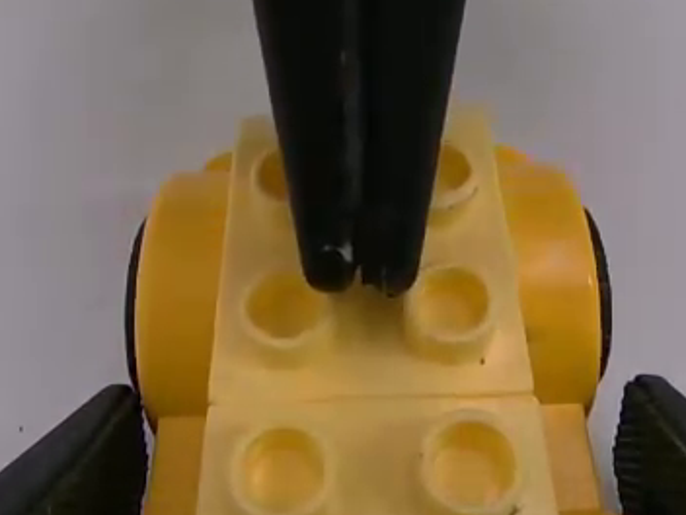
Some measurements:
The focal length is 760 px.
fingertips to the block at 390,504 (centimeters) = 3.4
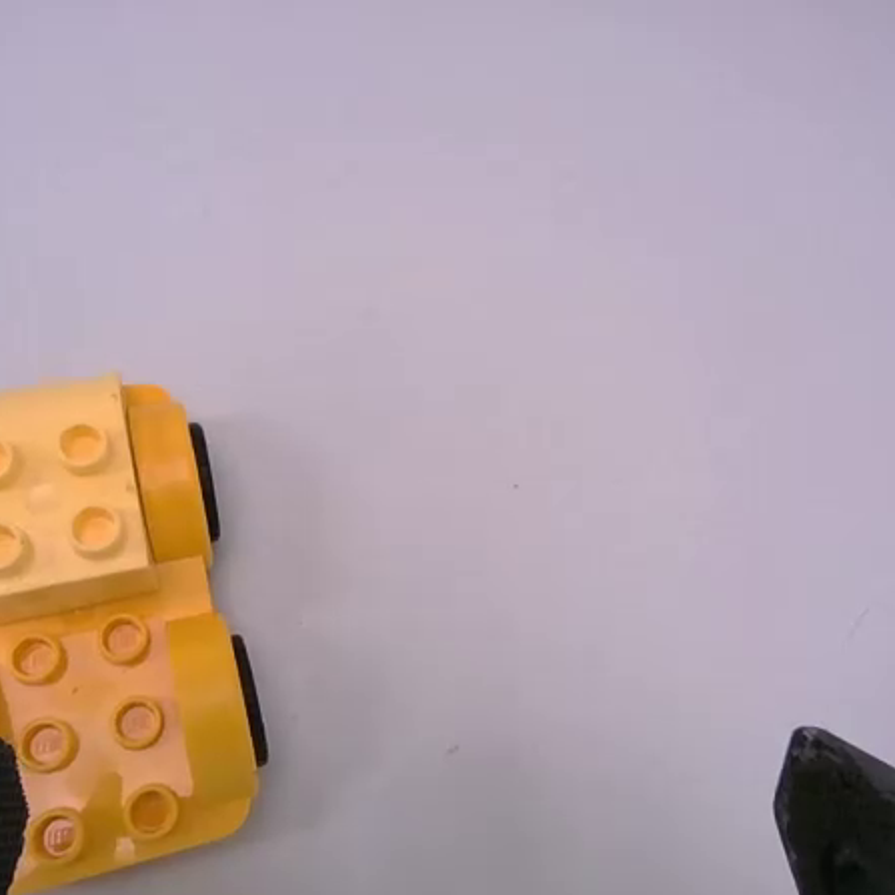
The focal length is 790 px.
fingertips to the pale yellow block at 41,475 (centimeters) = 8.5
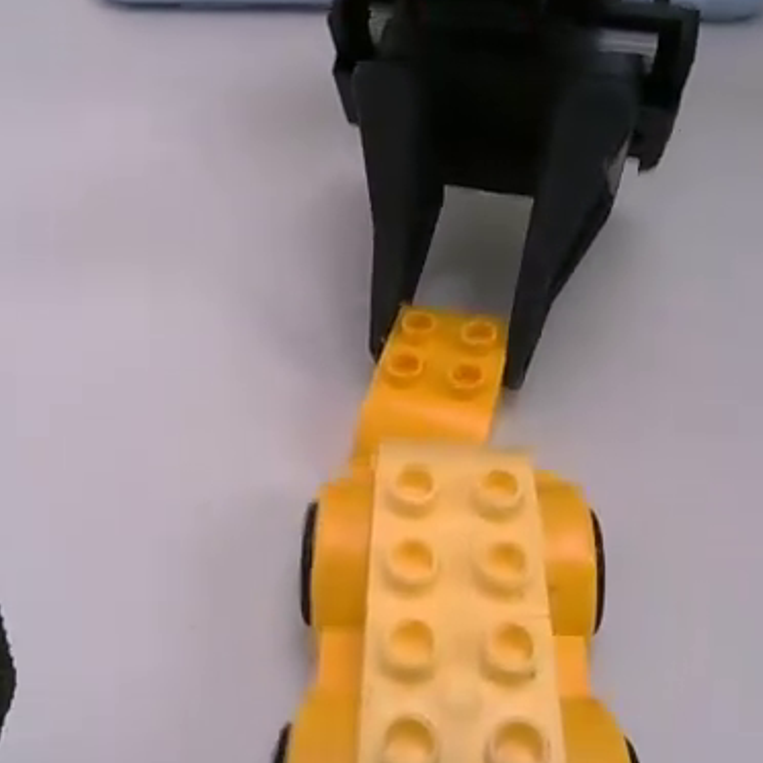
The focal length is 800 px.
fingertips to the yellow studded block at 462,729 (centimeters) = 3.7
